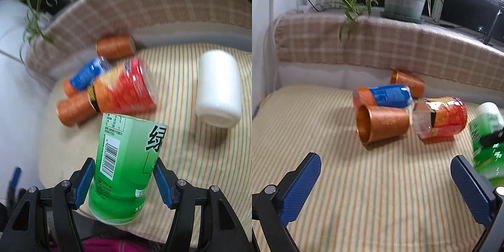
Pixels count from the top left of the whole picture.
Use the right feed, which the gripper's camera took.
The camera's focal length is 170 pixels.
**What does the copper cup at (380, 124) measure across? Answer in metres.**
0.057m

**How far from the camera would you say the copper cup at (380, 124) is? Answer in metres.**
0.273m

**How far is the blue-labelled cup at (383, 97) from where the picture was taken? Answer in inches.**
13.5in

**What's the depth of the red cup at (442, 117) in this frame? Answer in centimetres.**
29.5cm

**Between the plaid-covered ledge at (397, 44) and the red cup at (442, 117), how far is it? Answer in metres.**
0.227m

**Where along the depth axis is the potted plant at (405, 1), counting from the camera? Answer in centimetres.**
41.7cm

